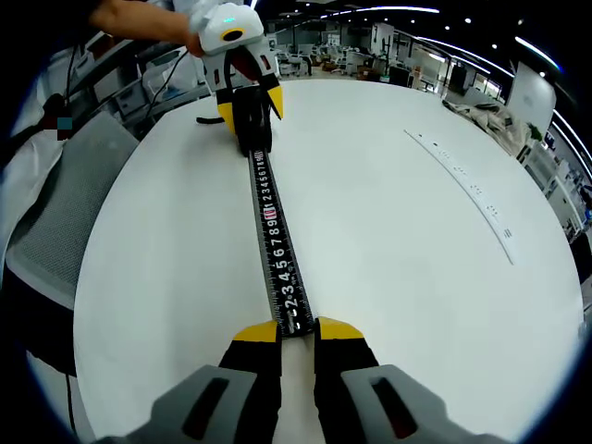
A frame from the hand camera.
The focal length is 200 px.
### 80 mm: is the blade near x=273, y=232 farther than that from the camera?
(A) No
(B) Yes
B

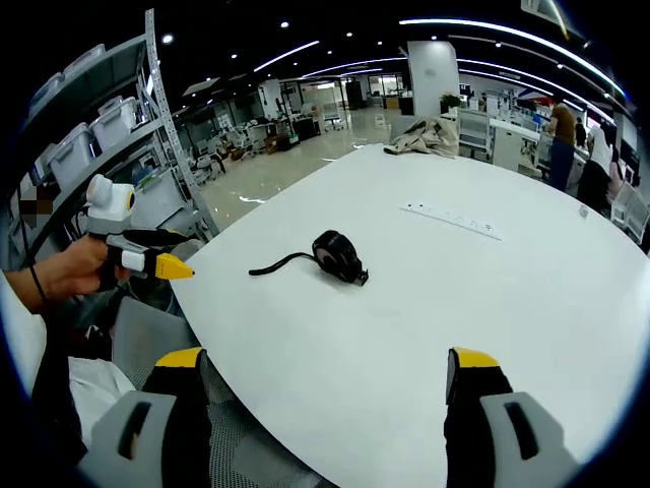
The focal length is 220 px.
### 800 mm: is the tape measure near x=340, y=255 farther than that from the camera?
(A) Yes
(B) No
B

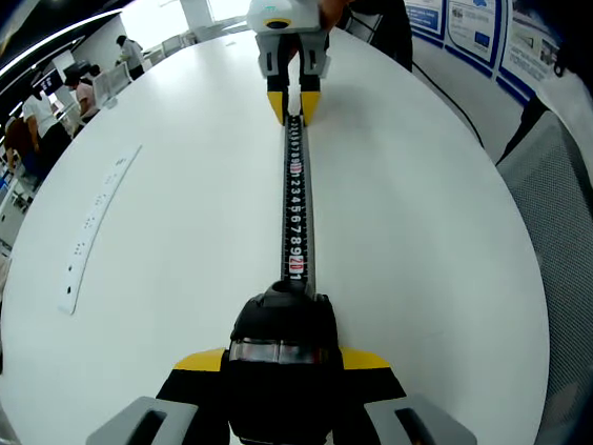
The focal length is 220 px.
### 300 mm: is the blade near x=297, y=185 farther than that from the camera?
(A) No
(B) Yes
A

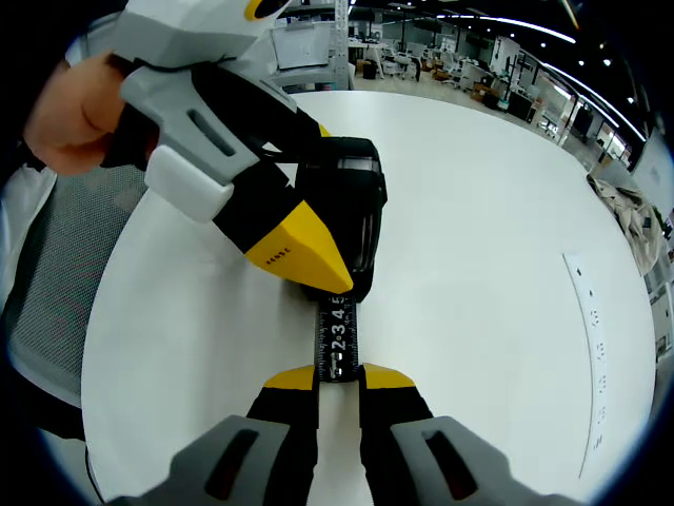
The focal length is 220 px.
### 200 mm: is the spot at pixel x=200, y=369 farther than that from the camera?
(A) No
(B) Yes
A

